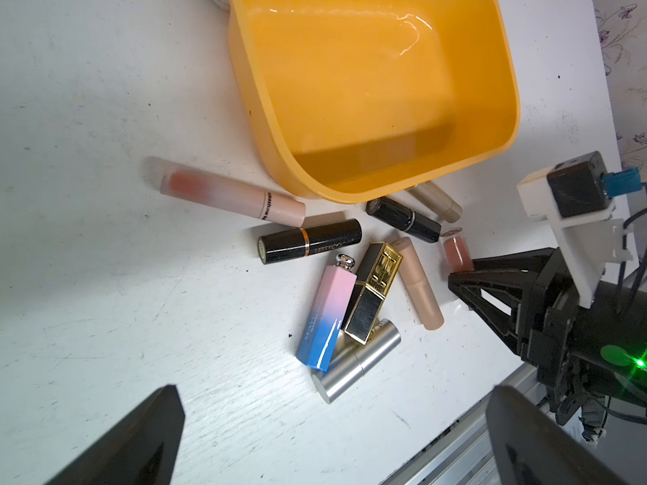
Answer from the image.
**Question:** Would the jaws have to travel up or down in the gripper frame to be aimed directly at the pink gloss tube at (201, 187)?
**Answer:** It's up.

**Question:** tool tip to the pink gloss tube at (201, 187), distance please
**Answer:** Estimated at 15.0 centimeters.

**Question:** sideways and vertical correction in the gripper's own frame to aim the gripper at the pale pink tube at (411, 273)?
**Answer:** Move the gripper 6.0 centimeters to the right and 6.7 centimeters down.

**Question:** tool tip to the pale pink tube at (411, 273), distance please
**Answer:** Estimated at 18.7 centimeters.

